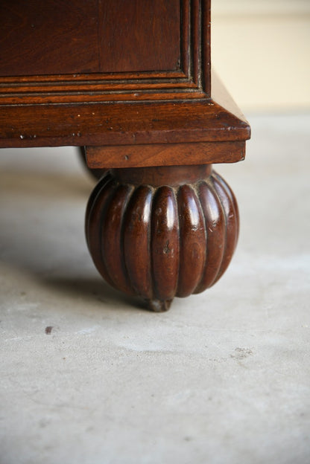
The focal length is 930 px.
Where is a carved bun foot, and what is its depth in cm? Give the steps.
Location: (162, 230)
Endpoints: (87, 238), (238, 223)
Size in pixels = √((238 - 87)² + (238 - 223)²) = 152 px
Real size ≈ 11.5 cm
Distance = focal length × real size / size in pixels = 930 × 11.5 / 152 = 70.4 cm
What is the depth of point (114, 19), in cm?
64.2
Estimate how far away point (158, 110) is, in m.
0.657
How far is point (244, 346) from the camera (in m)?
0.700
